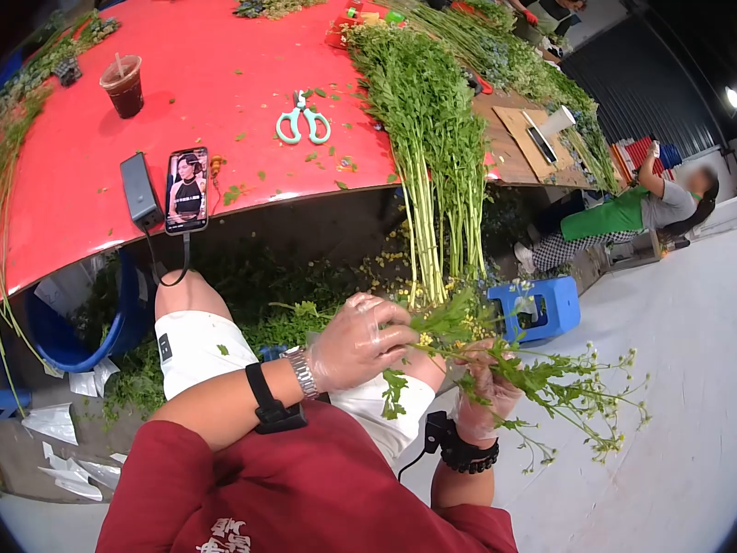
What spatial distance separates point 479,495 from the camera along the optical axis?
1.031 feet

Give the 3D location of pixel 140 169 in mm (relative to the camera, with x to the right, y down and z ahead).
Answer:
(-354, -172, 311)

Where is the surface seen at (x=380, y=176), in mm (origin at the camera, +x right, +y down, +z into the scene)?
(24, -197, 536)

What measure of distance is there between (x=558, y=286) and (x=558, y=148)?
69.5 cm

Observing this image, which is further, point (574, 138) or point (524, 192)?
point (524, 192)

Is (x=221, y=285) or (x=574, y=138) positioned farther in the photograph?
(x=574, y=138)

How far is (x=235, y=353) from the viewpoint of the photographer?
1.622ft

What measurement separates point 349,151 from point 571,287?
1445mm

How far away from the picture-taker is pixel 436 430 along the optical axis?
346 millimetres

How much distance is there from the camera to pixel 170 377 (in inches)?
15.76

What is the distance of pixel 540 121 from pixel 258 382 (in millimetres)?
1398

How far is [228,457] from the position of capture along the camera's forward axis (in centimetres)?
27.5

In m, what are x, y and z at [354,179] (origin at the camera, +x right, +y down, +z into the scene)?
(-0.026, -0.181, 0.510)

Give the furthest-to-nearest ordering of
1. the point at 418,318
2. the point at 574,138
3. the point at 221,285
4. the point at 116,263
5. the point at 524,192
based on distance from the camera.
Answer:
the point at 524,192
the point at 574,138
the point at 221,285
the point at 116,263
the point at 418,318

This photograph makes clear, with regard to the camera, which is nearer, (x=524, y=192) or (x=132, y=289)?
(x=132, y=289)

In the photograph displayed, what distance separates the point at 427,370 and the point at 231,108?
2.563 ft

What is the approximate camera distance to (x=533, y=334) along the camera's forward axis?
53.63 inches

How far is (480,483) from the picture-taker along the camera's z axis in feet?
1.031

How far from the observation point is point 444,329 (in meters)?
0.322

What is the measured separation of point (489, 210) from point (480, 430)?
180.4 cm

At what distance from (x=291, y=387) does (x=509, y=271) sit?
1.790 metres

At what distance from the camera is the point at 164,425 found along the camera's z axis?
0.213 meters

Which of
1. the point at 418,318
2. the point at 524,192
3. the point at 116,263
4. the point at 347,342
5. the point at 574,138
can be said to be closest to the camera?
the point at 347,342
